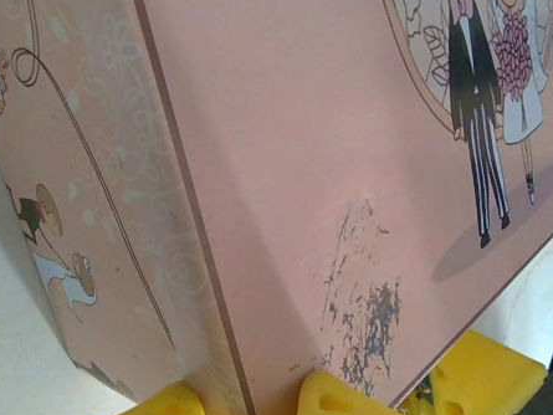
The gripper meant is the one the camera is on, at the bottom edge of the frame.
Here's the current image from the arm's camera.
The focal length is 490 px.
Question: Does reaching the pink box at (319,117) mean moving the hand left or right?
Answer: Relative to my fingers, the pink box at (319,117) is on my right.

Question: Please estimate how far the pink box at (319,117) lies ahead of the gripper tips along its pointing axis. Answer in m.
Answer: The forward offset of the pink box at (319,117) from the gripper's fingertips along the approach axis is 0.022 m.

